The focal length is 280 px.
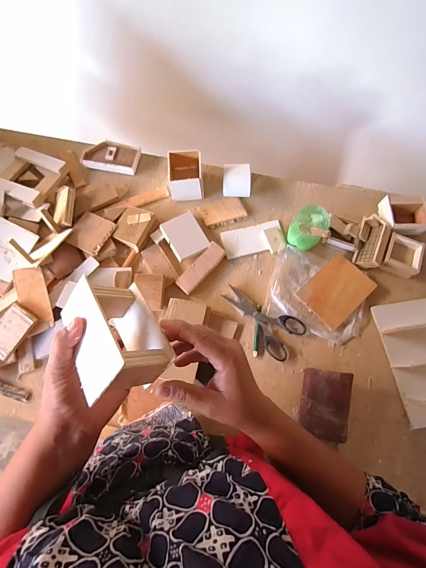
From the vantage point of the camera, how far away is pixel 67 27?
824mm

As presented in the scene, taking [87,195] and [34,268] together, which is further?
[87,195]

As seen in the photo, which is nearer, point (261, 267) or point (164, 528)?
point (164, 528)

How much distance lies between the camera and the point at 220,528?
0.215 meters

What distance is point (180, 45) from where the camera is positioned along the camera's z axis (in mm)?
871

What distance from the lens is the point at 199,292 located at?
518mm

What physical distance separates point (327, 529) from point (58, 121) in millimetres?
1270

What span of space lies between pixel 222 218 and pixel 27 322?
38.5cm

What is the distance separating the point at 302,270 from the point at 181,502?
409 millimetres

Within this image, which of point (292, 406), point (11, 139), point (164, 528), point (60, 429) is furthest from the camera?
point (11, 139)

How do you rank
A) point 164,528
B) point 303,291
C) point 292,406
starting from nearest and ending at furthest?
1. point 164,528
2. point 292,406
3. point 303,291

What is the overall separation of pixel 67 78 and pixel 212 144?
0.502 metres

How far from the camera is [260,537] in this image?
212 millimetres

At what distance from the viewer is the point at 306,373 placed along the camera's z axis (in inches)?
18.16

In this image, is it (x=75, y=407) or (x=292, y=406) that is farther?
(x=292, y=406)

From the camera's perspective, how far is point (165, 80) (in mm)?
932

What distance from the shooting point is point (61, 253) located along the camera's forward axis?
52.0 centimetres

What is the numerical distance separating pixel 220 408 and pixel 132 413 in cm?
22.6

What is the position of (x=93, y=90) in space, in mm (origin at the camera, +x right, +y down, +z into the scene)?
(-394, -635, 931)

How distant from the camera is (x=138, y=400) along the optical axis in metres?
0.451

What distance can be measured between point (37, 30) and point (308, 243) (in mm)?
1029

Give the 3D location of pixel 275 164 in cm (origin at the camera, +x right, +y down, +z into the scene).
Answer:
(21.3, -41.0, 97.3)

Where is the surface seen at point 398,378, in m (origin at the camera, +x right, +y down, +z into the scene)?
(0.311, 0.158, 0.476)
